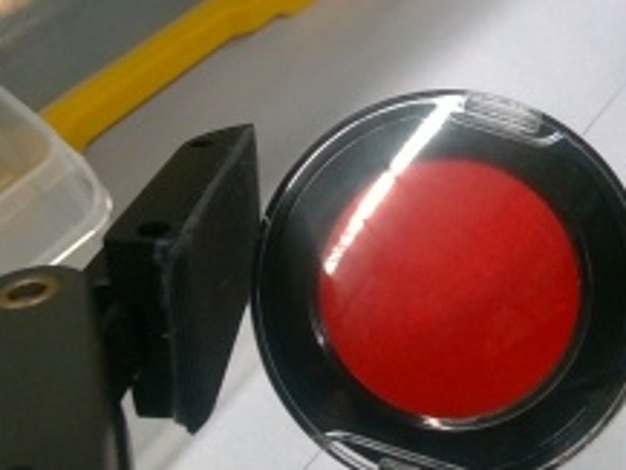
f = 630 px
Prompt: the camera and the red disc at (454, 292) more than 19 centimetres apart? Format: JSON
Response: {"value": false}

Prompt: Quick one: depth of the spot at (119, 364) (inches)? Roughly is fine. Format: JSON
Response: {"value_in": 3}

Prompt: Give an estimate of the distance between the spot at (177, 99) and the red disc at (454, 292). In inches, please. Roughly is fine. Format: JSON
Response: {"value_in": 9}

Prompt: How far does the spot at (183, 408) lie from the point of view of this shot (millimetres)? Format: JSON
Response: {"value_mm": 80}

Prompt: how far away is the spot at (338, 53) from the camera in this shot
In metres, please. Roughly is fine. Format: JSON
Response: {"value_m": 0.29}

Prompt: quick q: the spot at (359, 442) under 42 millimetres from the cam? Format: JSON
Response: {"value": false}

